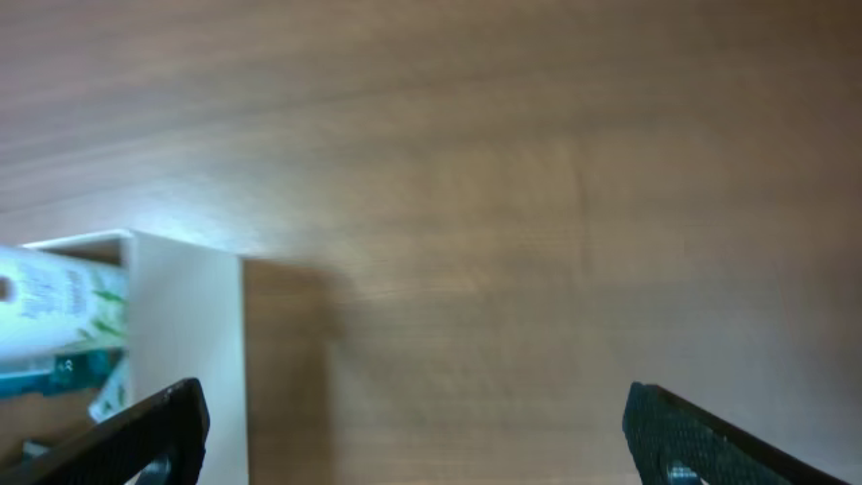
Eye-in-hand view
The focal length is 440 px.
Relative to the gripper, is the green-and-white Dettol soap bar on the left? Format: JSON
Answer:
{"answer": true}
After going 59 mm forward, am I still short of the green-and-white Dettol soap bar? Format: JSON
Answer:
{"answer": true}
